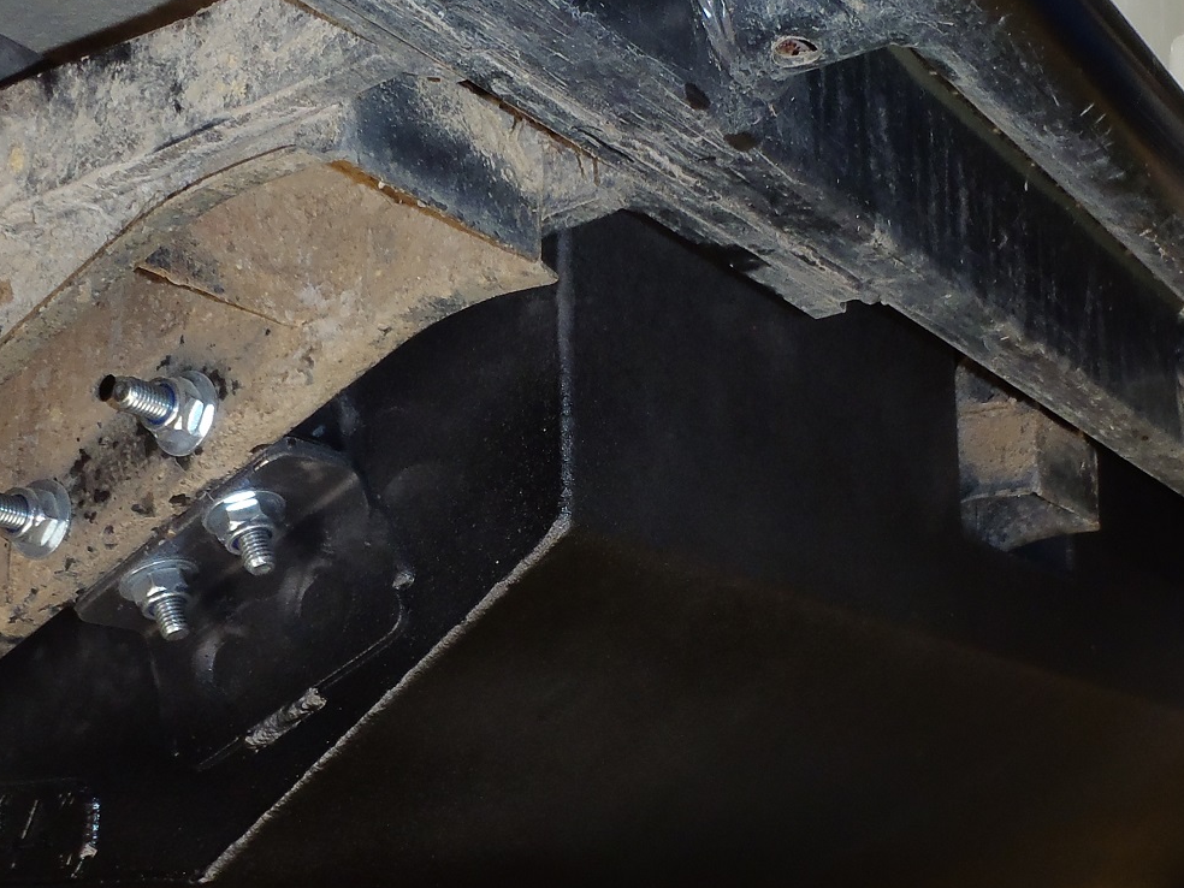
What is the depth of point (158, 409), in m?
0.515
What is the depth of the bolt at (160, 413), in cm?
52.7
